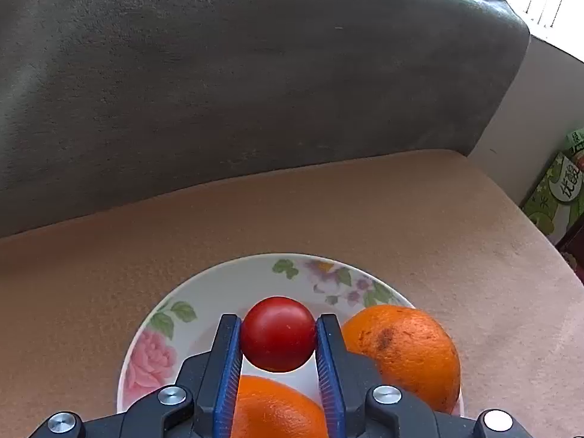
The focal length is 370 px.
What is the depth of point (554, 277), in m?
0.295
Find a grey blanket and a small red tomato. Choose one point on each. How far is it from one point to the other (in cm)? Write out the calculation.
Grey blanket: pixel (114, 71), depth ~ 17.0 cm
Small red tomato: pixel (277, 336), depth ~ 10.9 cm
Offset across the image ~ 14.7 cm
Depth offset = 17.0 - 10.9 = 6.1 cm
Distance = sqrt(offset across the image**2 + depth offset**2) = sqrt(14.7**2 + 6.1**2) = 15.9 cm
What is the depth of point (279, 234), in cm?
26.9
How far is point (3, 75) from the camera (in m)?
0.142
